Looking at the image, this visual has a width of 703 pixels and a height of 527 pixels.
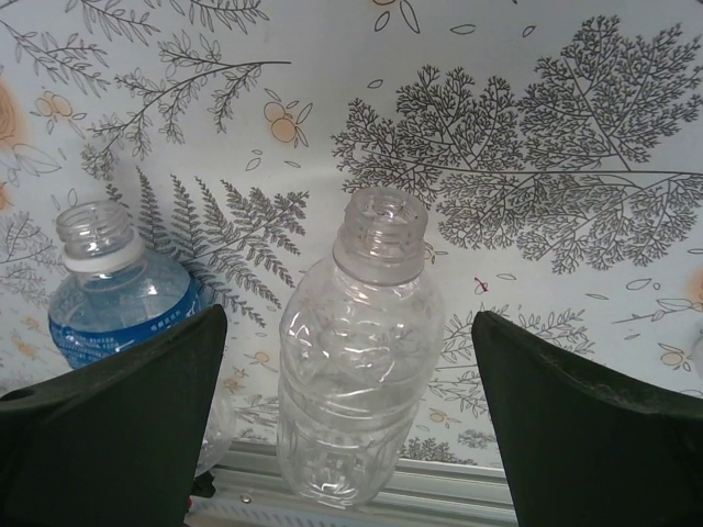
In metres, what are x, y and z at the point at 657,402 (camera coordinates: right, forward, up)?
(0.049, 0.069, -0.023)

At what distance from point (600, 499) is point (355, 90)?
137mm

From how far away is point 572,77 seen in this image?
13.4 cm

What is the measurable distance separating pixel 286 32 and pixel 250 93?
0.027 m

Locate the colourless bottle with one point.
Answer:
(357, 351)

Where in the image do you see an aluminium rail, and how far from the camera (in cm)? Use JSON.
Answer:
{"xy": [439, 483], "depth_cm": 28.5}

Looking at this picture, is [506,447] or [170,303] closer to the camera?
[506,447]

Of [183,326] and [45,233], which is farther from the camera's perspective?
[45,233]

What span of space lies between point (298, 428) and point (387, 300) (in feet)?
0.223

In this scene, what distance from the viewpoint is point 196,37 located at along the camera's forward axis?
0.158 m

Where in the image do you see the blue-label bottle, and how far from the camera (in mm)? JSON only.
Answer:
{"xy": [122, 298], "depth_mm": 187}

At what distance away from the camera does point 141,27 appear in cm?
16.1

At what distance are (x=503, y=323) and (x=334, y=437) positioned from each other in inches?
3.60

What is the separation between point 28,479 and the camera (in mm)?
61

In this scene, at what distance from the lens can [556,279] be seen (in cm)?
17.6

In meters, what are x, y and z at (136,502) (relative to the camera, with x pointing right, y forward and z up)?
(-0.045, 0.088, -0.050)

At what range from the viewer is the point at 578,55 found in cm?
13.1

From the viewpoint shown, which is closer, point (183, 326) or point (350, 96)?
point (183, 326)

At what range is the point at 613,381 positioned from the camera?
8.4cm

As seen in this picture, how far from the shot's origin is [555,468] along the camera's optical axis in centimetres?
8.8
